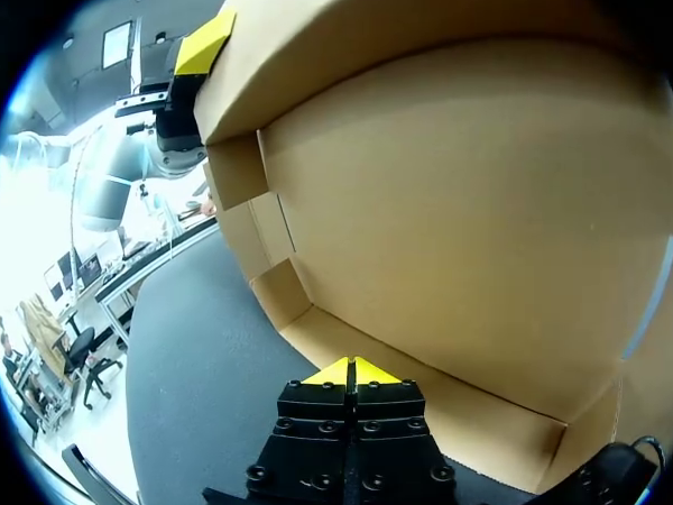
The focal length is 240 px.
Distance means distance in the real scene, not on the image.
Prompt: How far is pixel (469, 231) to pixel (407, 320)?
Response: Approx. 57 mm.

Prompt: Out of pixel (415, 168) and pixel (283, 195), which is closer in?
Response: Pixel (415, 168).

Prompt: How far does the camera sit from pixel (202, 121)?
Response: Approx. 104 mm.

Prompt: what is distance of pixel (407, 320) to the camera
Response: Approx. 107 mm.

Prompt: Is pixel (193, 229) located more distant from the camera compared to pixel (351, 318)?
Response: Yes.

Prompt: From the camera, how far is pixel (469, 231)?
Response: Approx. 68 mm.

